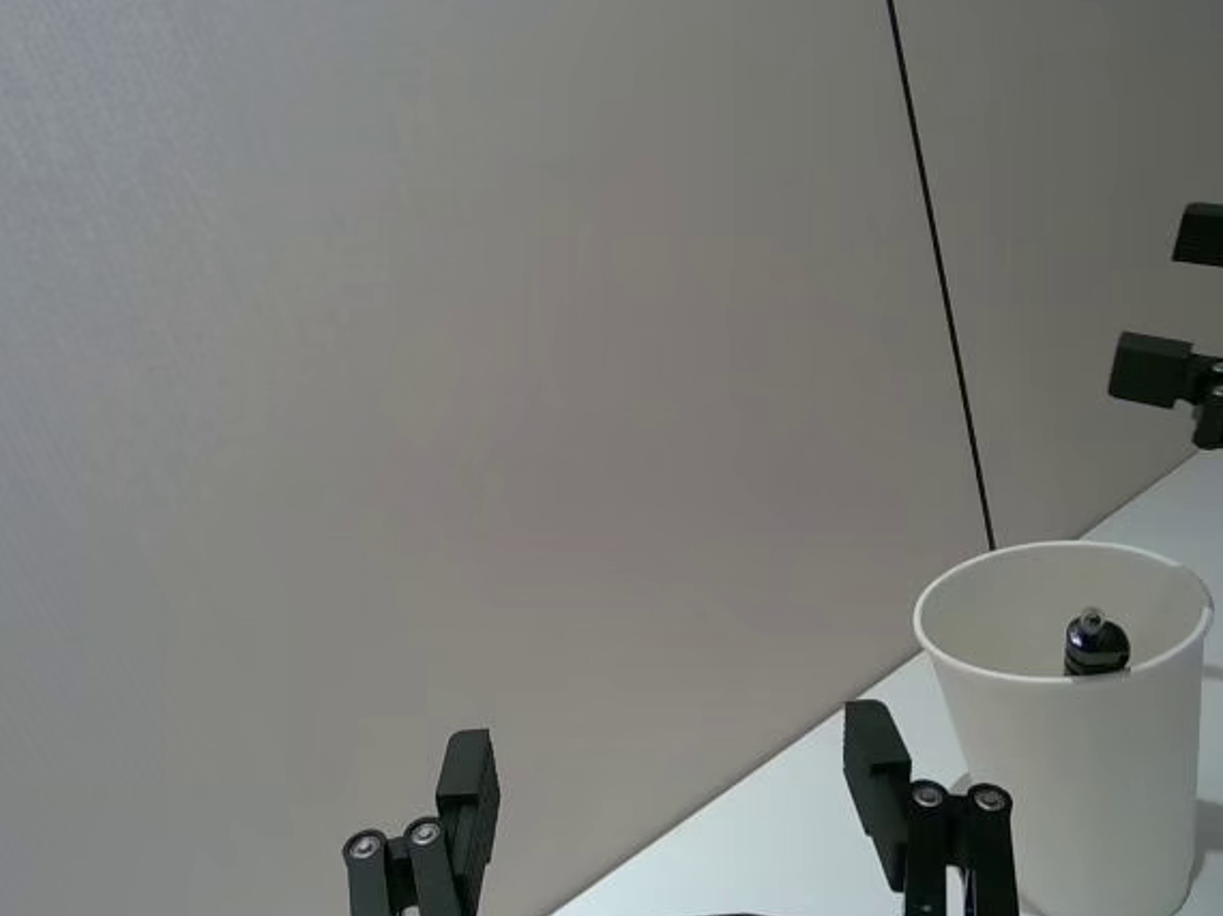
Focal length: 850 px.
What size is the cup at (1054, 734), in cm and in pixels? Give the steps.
True span: about 13.1 cm
Endpoints: (1041, 910), (1069, 542)
Apparent span = sqrt((1069 - 1041)^2 + (910 - 542)^2) = 369 px
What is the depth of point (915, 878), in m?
0.14
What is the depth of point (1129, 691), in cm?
24.0
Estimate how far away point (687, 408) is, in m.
0.37
